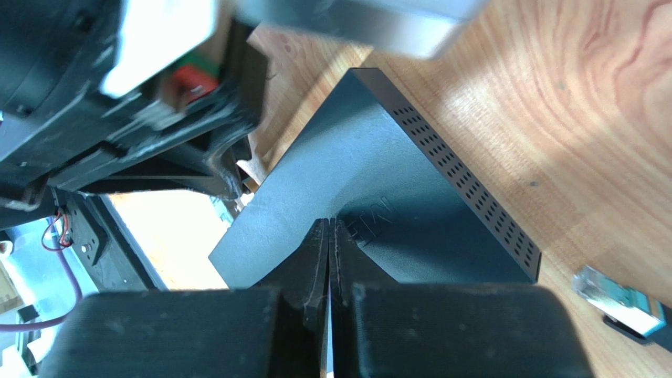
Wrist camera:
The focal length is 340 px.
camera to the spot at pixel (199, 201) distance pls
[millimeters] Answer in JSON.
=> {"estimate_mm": 238}
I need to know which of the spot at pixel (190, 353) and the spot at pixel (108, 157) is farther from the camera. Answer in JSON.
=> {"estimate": "spot at pixel (108, 157)"}
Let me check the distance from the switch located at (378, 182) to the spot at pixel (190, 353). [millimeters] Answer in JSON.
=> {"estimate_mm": 104}
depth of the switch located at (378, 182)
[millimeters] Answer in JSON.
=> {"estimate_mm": 128}
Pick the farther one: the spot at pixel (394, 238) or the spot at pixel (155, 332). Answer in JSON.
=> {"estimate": "spot at pixel (394, 238)"}
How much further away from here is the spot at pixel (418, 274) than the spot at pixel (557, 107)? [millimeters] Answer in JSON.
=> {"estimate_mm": 21}
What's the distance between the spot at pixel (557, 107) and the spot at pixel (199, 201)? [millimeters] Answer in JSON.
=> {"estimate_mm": 214}
